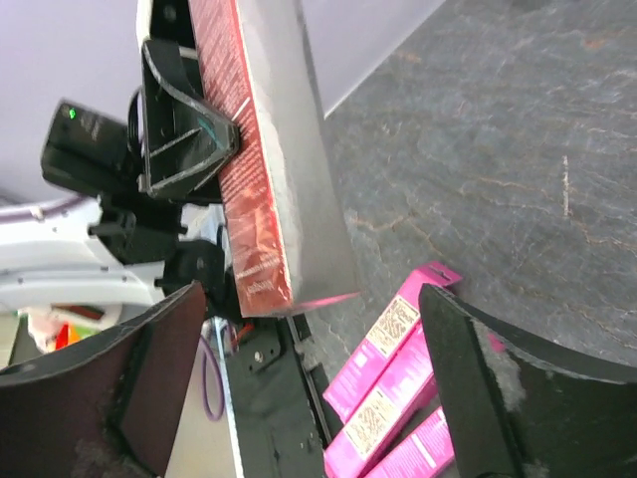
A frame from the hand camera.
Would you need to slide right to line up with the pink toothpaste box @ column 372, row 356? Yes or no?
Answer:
yes
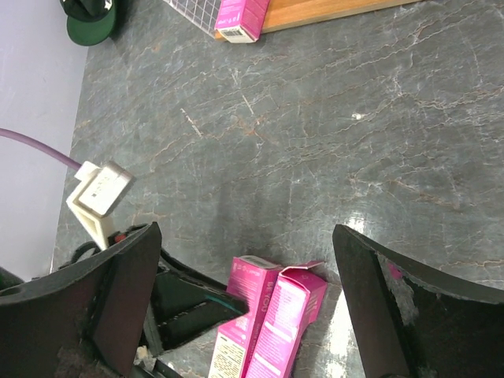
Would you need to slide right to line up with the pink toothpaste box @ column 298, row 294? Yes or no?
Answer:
yes
